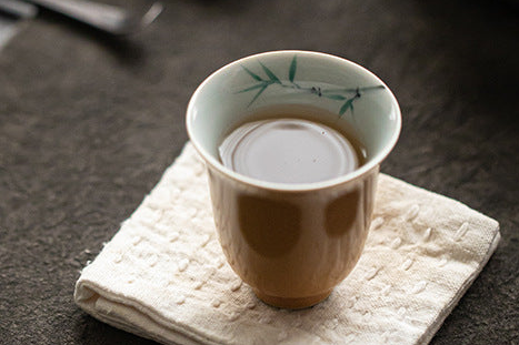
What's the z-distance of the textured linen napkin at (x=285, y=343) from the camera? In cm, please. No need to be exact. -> Around 62 cm.
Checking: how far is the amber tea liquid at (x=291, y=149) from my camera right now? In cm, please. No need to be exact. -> Around 62 cm.
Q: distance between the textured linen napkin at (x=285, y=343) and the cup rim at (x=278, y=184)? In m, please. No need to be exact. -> Around 0.06 m.
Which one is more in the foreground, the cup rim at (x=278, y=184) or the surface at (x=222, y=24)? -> The cup rim at (x=278, y=184).
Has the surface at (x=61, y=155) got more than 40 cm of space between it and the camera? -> Yep.
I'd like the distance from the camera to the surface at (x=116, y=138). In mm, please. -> Around 709 mm.
